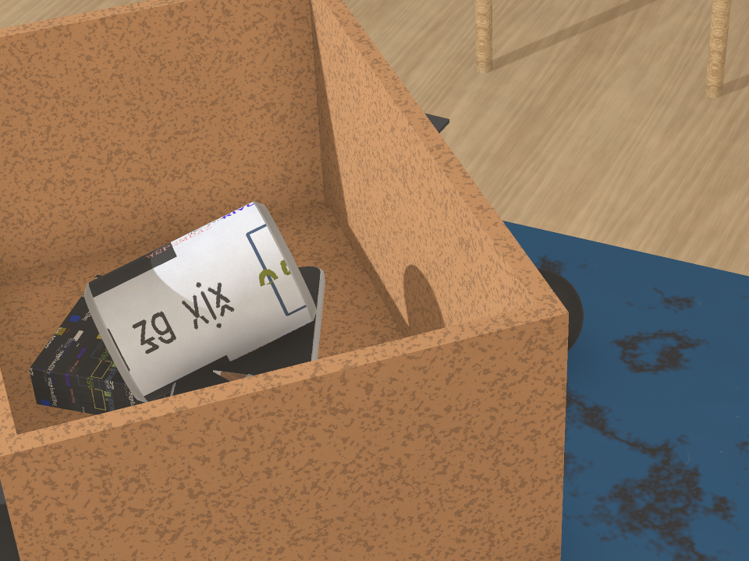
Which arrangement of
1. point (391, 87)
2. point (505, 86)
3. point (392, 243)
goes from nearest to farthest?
point (391, 87)
point (392, 243)
point (505, 86)

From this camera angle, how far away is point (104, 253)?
1.09m

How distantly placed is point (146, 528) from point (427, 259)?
25.1 cm

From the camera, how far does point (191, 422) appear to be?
71.1 cm

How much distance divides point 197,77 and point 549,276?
10.23 inches

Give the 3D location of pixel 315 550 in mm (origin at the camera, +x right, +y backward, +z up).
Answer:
(-28, -781, -128)

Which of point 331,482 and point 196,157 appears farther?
point 196,157

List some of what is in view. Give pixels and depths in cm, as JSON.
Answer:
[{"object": "can", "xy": [200, 301], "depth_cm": 87.7}]

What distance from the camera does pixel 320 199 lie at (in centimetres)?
112.6

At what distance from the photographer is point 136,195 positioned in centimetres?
107.6

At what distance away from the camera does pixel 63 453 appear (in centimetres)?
69.7

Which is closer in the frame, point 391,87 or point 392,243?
point 391,87

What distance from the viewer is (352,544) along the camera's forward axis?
78.7 centimetres

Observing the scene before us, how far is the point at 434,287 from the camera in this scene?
91.1cm

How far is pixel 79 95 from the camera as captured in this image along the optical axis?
1.02 meters

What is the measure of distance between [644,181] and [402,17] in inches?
25.72

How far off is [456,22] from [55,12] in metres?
0.73

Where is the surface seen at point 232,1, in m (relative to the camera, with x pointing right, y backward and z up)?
(-0.087, -1.020, 0.173)
